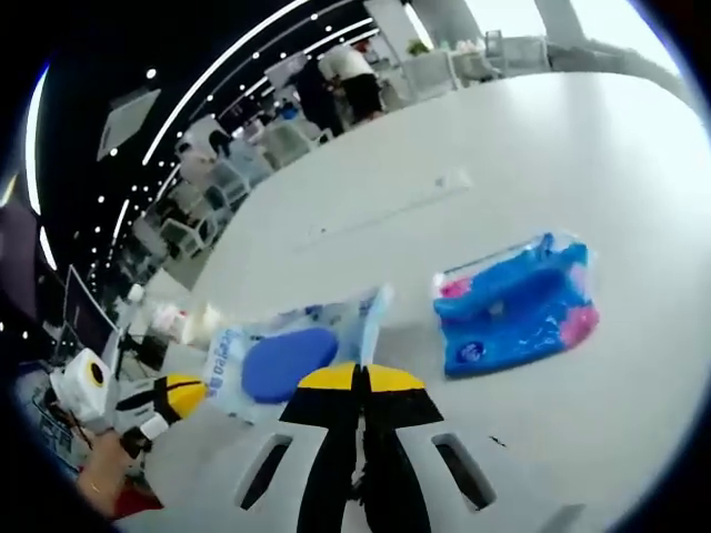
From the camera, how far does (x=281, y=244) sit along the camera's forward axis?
16.76 inches

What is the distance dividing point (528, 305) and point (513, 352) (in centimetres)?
3.6

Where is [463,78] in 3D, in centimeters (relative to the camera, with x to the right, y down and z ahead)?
(107.4, -190.9, 171.0)

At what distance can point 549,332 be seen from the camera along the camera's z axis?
12.3cm

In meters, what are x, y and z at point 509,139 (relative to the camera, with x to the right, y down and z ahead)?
(0.252, -0.208, 0.300)

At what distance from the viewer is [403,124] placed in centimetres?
55.8

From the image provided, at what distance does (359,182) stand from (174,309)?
15.64 inches

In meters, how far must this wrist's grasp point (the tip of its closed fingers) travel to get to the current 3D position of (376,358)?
0.073

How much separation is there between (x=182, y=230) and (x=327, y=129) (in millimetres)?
1835

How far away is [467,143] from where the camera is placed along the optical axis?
1.144 feet

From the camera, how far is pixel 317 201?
47.3cm

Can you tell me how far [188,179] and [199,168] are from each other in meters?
0.260

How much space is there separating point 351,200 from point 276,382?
31.8 centimetres

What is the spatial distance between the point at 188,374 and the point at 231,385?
24.9 cm

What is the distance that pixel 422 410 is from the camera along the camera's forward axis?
70mm

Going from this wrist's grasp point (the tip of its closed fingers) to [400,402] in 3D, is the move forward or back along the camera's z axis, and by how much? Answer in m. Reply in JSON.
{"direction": "back", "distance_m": 0.052}

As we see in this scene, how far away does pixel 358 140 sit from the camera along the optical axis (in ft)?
2.110

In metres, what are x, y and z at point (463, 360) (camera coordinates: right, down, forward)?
(0.073, 0.070, 0.146)

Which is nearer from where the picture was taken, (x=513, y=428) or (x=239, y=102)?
(x=513, y=428)

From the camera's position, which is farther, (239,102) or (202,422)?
(239,102)

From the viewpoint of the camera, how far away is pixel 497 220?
0.221 metres

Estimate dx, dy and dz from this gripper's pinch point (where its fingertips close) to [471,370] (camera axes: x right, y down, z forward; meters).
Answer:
(0.068, 0.022, 0.014)

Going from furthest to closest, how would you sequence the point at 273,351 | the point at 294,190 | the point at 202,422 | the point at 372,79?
the point at 372,79 → the point at 294,190 → the point at 202,422 → the point at 273,351

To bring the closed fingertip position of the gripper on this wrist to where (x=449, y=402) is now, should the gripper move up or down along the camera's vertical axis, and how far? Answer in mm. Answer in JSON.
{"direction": "down", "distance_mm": 47}

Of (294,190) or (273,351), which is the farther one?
(294,190)

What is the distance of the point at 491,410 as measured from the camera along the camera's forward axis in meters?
0.121

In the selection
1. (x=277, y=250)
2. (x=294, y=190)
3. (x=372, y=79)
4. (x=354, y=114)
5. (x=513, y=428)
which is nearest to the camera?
(x=513, y=428)
